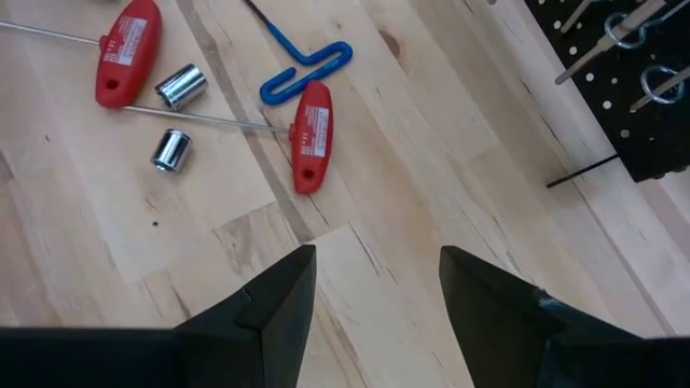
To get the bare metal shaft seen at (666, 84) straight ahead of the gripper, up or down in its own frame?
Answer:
up
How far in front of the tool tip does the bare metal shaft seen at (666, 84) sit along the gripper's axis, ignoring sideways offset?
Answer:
5.2 inches
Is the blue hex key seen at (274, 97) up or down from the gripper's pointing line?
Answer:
up
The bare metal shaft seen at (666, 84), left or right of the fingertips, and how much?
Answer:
7.5 inches right
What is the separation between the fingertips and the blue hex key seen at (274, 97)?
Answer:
6.1 inches
